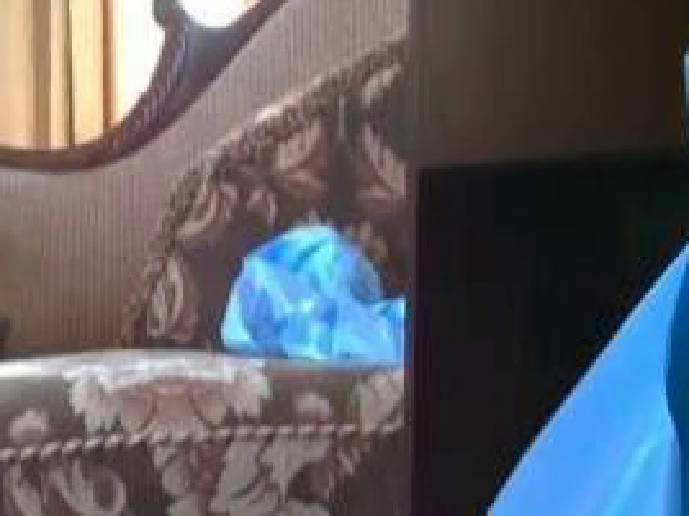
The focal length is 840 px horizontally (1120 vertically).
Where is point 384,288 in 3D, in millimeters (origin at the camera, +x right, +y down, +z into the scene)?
(68, 44, 1600)

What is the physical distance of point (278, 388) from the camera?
99.5 centimetres

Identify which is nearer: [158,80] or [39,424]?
[39,424]

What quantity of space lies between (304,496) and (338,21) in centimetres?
119.6

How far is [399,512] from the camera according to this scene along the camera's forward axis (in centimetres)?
97.1

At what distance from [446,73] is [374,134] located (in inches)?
42.37

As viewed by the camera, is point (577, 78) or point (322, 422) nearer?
point (577, 78)

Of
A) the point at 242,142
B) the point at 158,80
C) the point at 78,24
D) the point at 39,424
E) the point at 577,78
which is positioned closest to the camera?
the point at 577,78

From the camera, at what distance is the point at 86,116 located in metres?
2.323

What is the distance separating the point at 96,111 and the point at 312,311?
1.245m

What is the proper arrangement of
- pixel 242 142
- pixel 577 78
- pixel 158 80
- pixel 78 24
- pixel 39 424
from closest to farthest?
pixel 577 78 < pixel 39 424 < pixel 242 142 < pixel 158 80 < pixel 78 24

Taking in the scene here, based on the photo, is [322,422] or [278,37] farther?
[278,37]

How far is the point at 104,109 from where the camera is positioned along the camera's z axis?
2336 mm

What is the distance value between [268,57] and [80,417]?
1.122 metres

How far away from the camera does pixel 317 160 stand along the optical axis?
5.378ft

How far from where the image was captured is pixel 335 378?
1.036 meters

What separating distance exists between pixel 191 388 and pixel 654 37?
69.4cm

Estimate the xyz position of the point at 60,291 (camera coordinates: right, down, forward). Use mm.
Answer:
(-595, 51, 1691)

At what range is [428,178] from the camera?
2.127ft

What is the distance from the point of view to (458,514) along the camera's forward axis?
0.641 meters

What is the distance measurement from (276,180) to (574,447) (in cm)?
131.4

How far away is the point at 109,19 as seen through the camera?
2.343 m

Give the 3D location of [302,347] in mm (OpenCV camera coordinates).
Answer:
(-67, 102, 1266)
